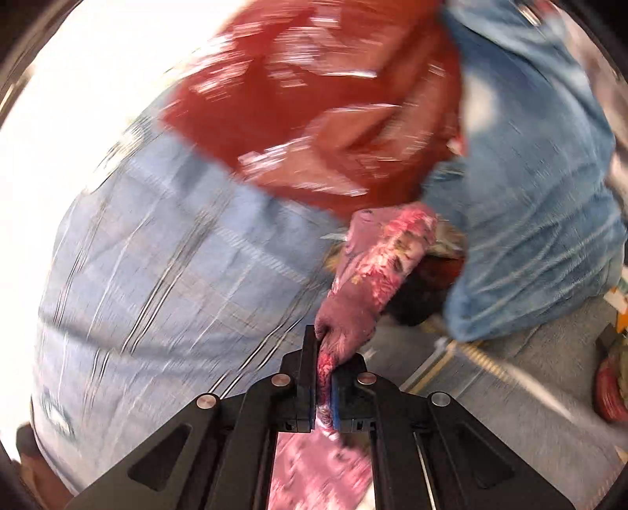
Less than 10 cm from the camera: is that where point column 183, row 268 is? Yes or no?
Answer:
no
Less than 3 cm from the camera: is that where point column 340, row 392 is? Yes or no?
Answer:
no
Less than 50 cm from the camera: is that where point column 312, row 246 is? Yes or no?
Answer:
yes
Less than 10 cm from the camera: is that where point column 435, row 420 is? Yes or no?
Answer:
yes
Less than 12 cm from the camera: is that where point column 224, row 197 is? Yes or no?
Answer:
no
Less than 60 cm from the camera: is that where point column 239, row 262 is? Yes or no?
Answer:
yes
